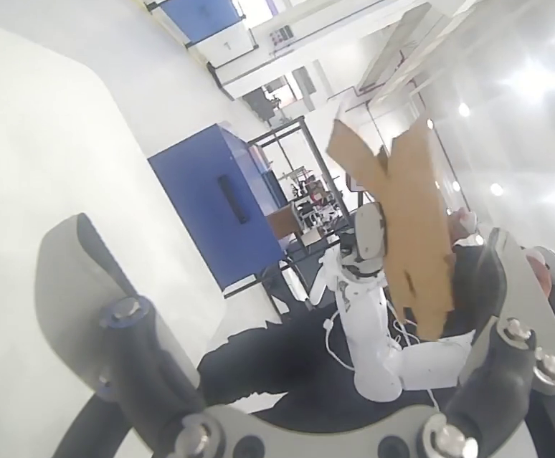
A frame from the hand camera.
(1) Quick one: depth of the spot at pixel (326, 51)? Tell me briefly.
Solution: Depth: 6159 mm.
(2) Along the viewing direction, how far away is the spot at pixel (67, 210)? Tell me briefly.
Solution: I'd estimate 487 mm.
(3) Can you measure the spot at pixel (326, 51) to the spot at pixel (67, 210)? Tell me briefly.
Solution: My estimate is 6658 mm.
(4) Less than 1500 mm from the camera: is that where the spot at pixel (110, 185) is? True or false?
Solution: true
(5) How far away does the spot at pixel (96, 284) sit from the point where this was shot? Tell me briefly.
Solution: The spot at pixel (96, 284) sits about 90 mm away.
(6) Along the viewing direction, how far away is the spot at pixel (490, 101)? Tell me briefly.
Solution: 5773 mm, roughly.
